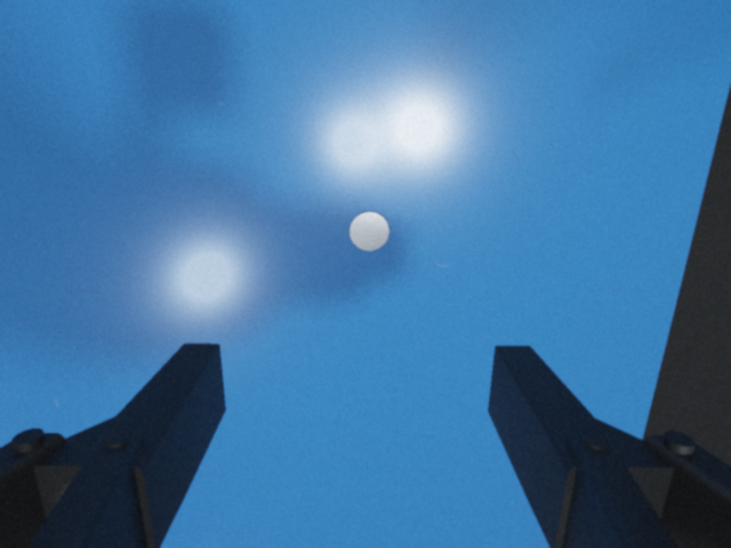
(1) What is the depth value of the coin at (369, 231)?
[A] 50 centimetres
[B] 29 centimetres
Solution: B
(2) how far past the spot at pixel (416, 30) is the spot at pixel (500, 472), depth-wise
[A] 5 centimetres
[B] 10 centimetres
[C] 3 centimetres
Solution: B
(3) Along the viewing direction, how far away is the spot at pixel (645, 174)?
[A] 43 centimetres
[B] 28 centimetres
[C] 66 centimetres
[D] 18 centimetres
Solution: B
